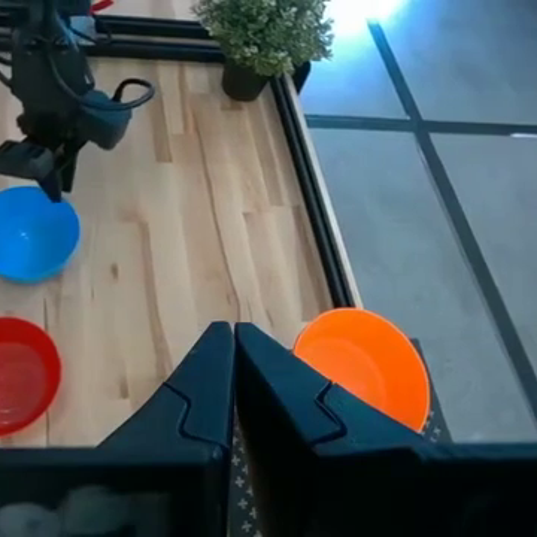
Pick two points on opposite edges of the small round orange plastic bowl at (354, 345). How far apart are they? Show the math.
True size ≈ 11.0 cm
Opposite edges: (312, 320), (429, 395)
Size in the image = √((429 - 312)² + (395 - 320)²) = 139 px
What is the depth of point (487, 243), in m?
1.852
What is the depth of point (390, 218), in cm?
180.8
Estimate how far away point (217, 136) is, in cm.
72.1
